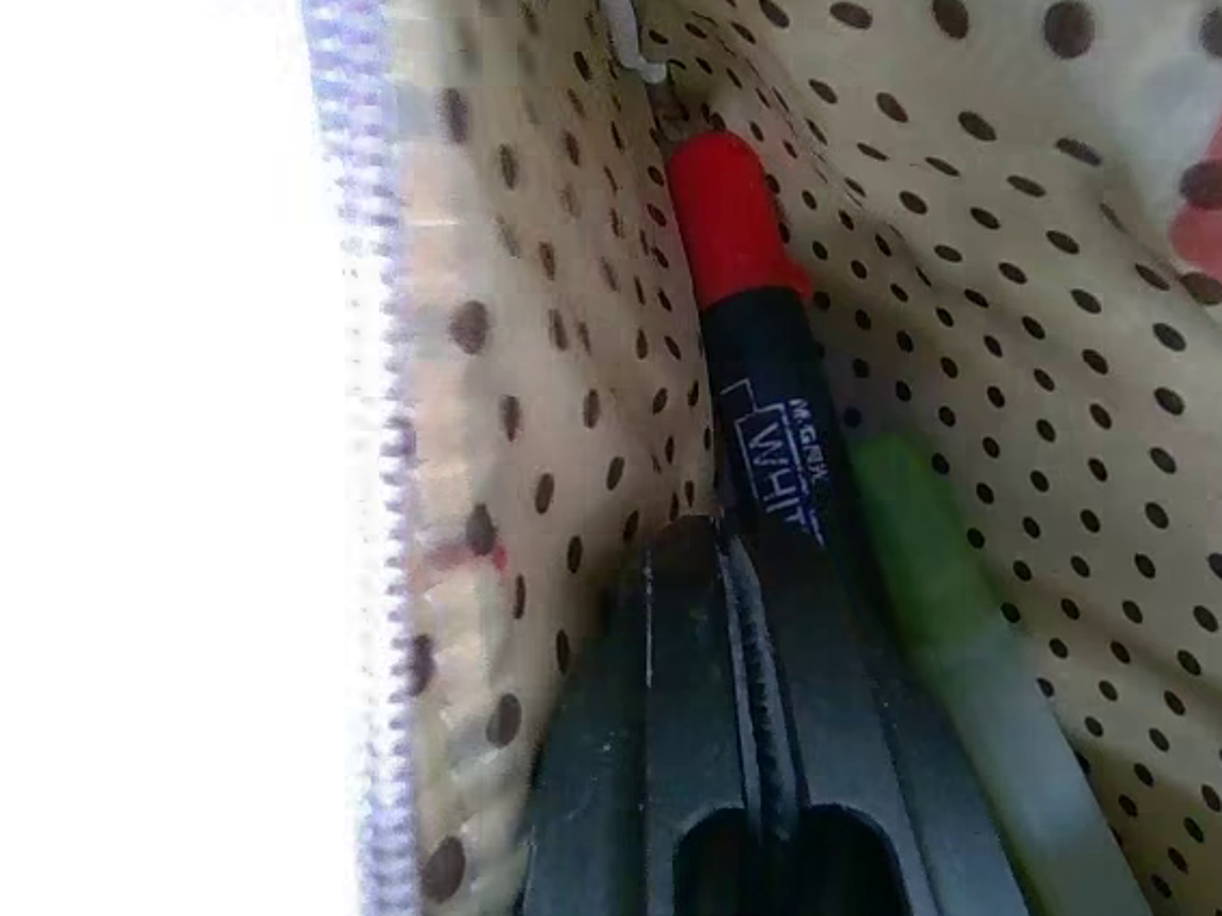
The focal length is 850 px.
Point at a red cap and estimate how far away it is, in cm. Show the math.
Position in the image: (725, 207)
Edges: (714, 132), (751, 287)
Span in pixels = √((751 - 714)² + (287 - 132)²) = 159 px
Physical span ≈ 2.3 cm
Depth = focal length · physical span / span in pixels = 850 · 2.3 / 159 = 12.3 cm
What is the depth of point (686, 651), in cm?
6.6
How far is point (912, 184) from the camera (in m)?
0.091
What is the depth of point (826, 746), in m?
0.060
